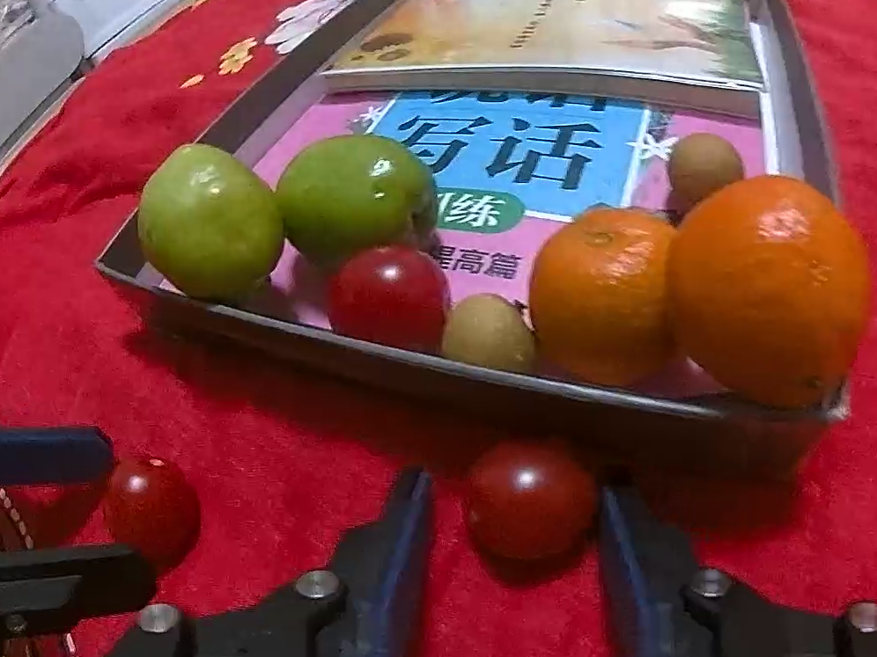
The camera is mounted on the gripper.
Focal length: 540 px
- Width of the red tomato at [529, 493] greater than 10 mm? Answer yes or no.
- yes
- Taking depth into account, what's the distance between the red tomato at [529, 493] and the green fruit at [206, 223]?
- roughly 104 mm
